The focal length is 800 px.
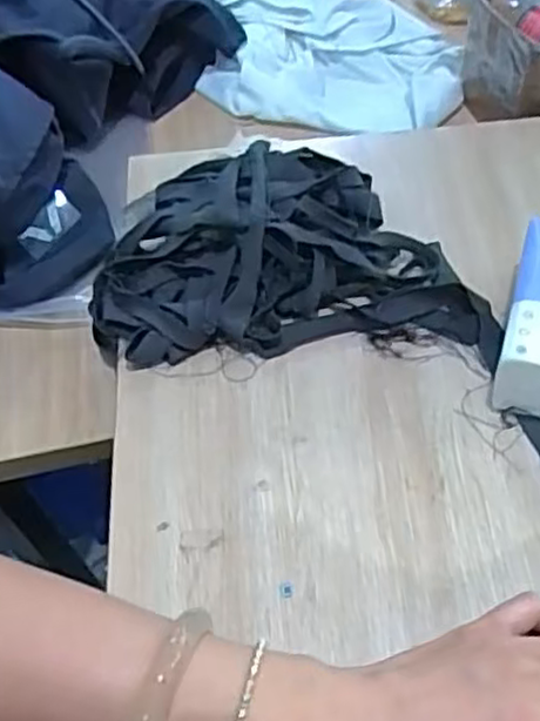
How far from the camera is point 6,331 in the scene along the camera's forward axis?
61.9 cm

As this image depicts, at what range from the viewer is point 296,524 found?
45.8 cm

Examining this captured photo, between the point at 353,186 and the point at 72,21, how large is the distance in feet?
0.992

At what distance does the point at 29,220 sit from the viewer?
629 millimetres

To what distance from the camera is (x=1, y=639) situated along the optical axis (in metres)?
0.308

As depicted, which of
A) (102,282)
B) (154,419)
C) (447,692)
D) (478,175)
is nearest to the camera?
(447,692)

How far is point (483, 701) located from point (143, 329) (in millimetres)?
326

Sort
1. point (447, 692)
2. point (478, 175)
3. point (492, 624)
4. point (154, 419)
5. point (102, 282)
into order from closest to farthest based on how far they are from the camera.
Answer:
point (447, 692) < point (492, 624) < point (154, 419) < point (102, 282) < point (478, 175)

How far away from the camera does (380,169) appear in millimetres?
600

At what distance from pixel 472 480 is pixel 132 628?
0.747 feet

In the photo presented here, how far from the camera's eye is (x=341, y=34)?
763 millimetres

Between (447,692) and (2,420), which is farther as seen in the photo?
(2,420)

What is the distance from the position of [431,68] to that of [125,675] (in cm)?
60.1

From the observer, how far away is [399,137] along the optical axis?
0.635m

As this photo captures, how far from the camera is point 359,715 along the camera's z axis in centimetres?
30.4

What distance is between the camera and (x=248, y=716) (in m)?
0.302

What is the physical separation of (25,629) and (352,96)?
584 mm

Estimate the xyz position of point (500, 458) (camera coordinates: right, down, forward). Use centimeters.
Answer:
(13.9, 5.9, 47.1)

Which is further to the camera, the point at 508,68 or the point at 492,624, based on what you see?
the point at 508,68

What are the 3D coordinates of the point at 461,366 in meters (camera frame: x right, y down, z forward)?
(0.124, 0.004, 0.505)

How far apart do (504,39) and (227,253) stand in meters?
0.313

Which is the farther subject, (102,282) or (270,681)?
(102,282)

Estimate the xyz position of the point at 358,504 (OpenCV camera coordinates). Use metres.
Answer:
(0.052, 0.084, 0.461)
